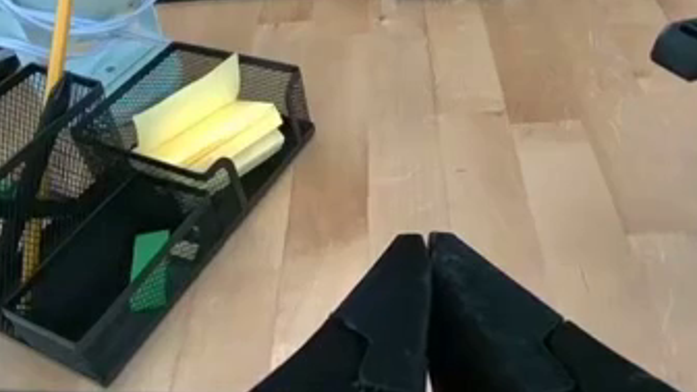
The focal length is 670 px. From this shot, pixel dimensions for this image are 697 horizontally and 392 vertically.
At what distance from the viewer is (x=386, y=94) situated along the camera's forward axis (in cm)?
47.5

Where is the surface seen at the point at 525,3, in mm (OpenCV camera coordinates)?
(147, -161, 544)

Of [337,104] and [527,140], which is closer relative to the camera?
[527,140]

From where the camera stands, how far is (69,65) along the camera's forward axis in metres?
0.438

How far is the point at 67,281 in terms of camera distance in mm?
352

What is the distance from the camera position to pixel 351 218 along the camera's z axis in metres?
0.393

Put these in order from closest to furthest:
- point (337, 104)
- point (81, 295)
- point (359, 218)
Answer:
point (81, 295), point (359, 218), point (337, 104)

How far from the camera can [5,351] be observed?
13.88 inches

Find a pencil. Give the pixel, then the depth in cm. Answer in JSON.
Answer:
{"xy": [48, 96], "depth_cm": 34.0}

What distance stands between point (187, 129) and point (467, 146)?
17.3cm

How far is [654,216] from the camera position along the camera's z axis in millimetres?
370

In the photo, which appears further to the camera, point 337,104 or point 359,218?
point 337,104

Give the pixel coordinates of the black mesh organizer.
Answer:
(88,214)

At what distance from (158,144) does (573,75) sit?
0.939 ft

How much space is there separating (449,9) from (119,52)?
0.263 metres

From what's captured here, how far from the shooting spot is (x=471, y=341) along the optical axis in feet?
0.244

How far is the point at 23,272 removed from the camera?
339 mm

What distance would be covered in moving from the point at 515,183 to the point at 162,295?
20.9 cm

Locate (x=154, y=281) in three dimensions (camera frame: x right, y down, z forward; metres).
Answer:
(-0.098, 0.042, 0.346)
